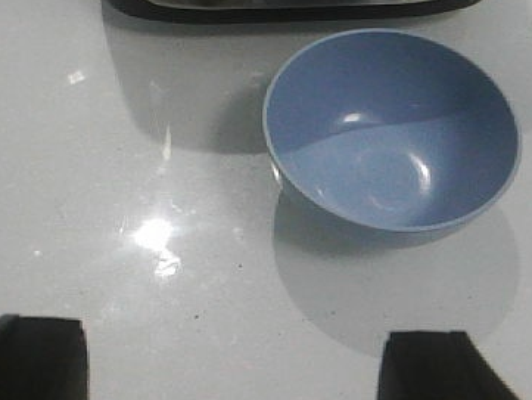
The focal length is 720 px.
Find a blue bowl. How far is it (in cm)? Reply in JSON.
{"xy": [388, 132], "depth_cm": 43.8}
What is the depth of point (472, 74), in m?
0.406
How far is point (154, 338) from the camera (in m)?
0.371
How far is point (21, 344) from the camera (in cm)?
10.6
